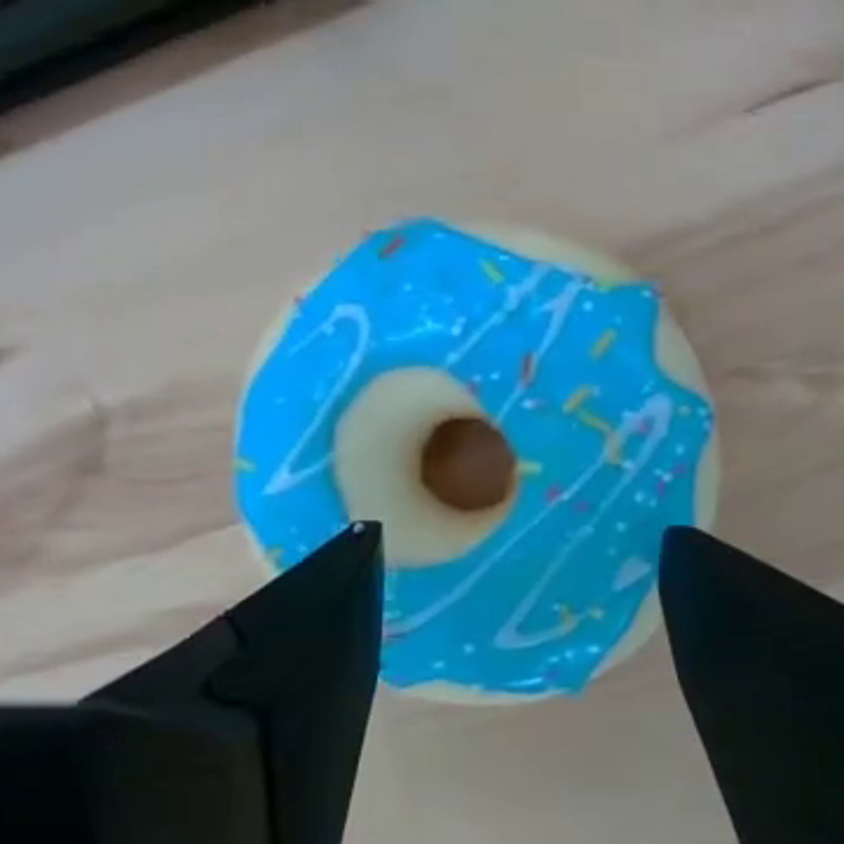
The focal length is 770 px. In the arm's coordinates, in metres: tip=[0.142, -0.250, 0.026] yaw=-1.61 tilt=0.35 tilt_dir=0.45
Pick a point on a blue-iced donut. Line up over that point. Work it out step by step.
Blue-iced donut: at (477, 458)
Where the gripper would land: (536, 537)
Gap right in the image ≈ -0.011 m
Gap up in the image ≈ 0.012 m
Image right, in the arm's axes = (cos(yaw), sin(yaw)) = (cos(-1.61), sin(-1.61)) = (-0.039, -0.999)
Image up, in the arm's axes = (-sin(yaw), cos(yaw)) = (0.999, -0.039)
Move = gap right × image right + gap up × image up = -0.011 × (-0.039, -0.999) + 0.012 × (0.999, -0.039) = (0.012, 0.011) m
Target = tip + move = (0.142, -0.250) + (0.012, 0.011) = (0.154, -0.239) m
Distance to move = √(0.012² + 0.011²) = 0.016 m
Lined up already (within 0.02 m)? 0.016 < 0.02, so yes
